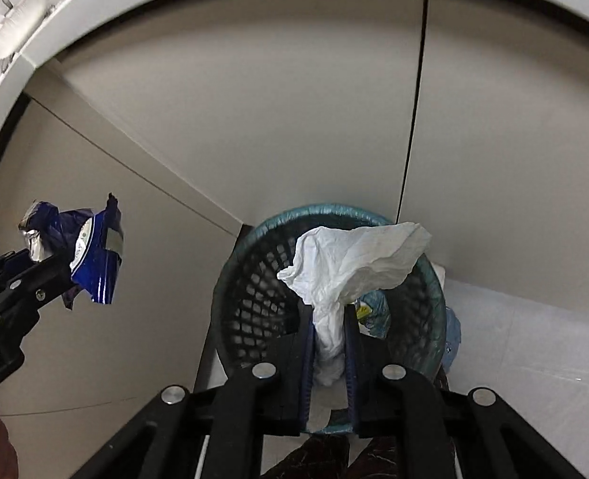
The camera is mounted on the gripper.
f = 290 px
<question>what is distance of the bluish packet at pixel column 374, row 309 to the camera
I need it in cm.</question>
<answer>Roughly 53.1 cm.</answer>
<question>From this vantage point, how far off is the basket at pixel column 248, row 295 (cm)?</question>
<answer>Roughly 40.9 cm.</answer>
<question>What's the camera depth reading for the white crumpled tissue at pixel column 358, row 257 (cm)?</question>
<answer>Roughly 11.1 cm.</answer>
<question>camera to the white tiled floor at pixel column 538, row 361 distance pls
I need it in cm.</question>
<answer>Roughly 56.8 cm.</answer>
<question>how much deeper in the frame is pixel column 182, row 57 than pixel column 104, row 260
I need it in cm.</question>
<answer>Roughly 9.5 cm.</answer>
